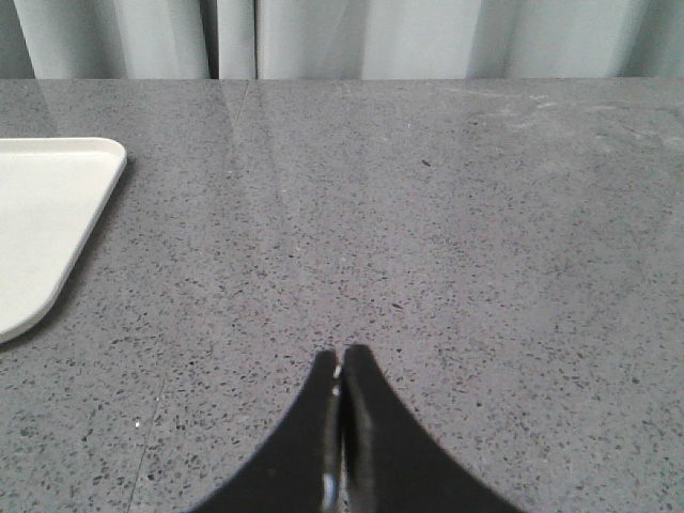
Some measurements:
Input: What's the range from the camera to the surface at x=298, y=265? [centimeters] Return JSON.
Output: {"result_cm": 33.4}
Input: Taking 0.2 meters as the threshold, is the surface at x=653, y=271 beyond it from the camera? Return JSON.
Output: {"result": true}
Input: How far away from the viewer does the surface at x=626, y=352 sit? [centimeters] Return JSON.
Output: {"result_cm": 28.1}
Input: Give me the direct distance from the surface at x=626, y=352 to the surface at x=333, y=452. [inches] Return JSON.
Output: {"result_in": 10.1}
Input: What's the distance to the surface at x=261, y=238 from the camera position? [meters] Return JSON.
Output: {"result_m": 0.356}
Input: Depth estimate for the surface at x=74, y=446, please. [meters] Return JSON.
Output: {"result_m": 0.235}
